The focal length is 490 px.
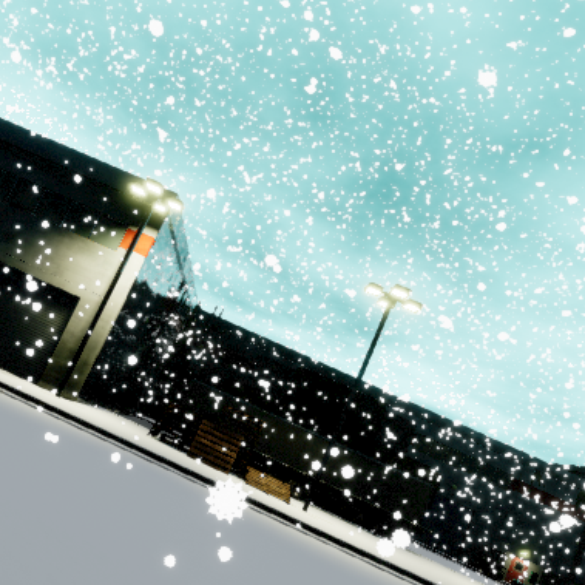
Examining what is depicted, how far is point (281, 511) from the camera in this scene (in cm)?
1486

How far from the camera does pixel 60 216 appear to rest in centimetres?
2324

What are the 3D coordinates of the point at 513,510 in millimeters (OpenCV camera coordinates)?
(18891, 19112, 43825)

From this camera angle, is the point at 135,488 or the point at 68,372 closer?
the point at 135,488

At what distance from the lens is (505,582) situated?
39913 millimetres

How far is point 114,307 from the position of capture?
22038mm

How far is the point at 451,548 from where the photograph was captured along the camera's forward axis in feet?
140

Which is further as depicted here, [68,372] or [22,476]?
[68,372]

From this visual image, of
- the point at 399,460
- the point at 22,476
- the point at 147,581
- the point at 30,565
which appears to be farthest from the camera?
the point at 399,460

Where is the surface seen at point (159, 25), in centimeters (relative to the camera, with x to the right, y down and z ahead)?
(-126, -242, 481)

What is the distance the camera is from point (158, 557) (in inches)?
220

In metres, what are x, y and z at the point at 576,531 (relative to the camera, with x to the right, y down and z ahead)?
(24.30, 20.99, 44.30)

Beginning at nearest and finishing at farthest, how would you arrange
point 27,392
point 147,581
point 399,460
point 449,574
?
point 147,581
point 27,392
point 449,574
point 399,460

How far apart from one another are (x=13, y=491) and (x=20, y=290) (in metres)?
19.4

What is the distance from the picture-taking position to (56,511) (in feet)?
17.9

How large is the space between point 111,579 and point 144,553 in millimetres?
1304

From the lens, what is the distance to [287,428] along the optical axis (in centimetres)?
2825

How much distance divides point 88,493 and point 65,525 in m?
2.09

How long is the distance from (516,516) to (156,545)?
4604 cm

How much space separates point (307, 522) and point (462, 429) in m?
33.7

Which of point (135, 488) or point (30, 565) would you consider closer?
point (30, 565)

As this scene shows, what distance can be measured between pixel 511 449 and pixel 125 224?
38871 mm

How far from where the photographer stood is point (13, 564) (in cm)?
360
